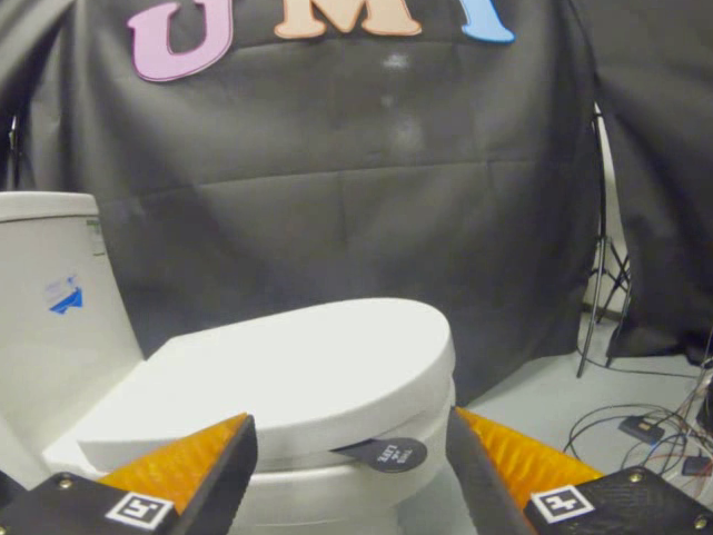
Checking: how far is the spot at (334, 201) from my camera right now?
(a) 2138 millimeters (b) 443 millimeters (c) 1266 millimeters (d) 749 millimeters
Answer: (d)
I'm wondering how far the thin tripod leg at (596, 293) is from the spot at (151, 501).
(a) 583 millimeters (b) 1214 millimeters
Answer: (b)
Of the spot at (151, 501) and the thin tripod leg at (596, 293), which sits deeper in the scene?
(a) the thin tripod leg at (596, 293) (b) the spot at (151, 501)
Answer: (a)
